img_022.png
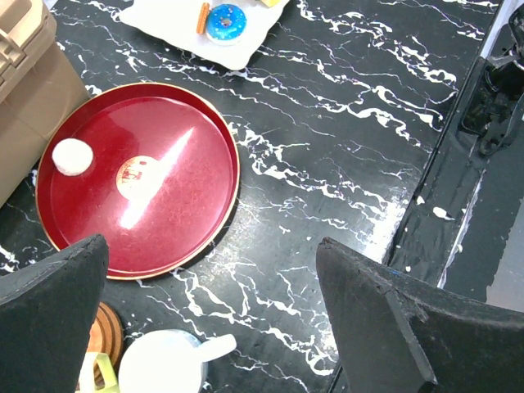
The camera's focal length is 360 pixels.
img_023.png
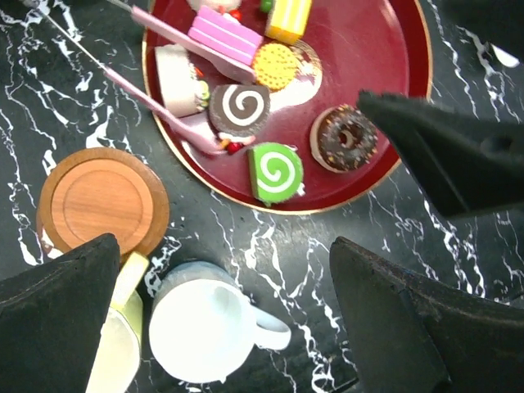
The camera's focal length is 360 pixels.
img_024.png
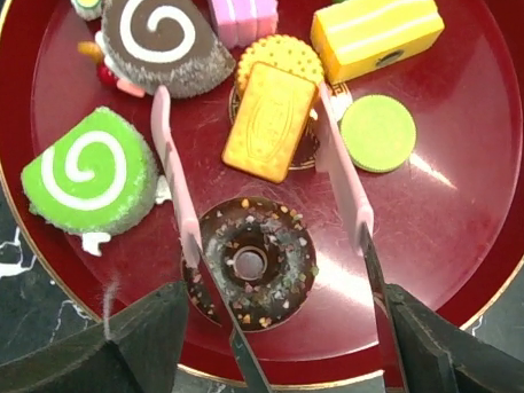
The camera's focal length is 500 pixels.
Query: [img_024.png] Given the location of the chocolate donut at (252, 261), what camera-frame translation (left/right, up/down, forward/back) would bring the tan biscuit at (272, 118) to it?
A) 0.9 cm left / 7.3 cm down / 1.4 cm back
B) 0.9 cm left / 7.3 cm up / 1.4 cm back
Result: A
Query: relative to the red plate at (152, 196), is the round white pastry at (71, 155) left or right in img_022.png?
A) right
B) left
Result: B
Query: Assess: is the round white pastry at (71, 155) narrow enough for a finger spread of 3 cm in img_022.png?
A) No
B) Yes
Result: A
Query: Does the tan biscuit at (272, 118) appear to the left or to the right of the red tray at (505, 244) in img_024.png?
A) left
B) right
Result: A
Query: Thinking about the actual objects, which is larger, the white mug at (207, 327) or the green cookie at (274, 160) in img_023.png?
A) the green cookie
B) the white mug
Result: B
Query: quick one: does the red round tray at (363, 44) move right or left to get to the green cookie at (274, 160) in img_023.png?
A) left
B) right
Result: A
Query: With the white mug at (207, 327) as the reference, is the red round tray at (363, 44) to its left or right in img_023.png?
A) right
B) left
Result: A
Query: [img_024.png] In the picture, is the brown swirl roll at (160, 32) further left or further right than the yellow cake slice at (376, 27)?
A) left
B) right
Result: A
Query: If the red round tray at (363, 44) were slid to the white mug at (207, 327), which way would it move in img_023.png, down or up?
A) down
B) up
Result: A
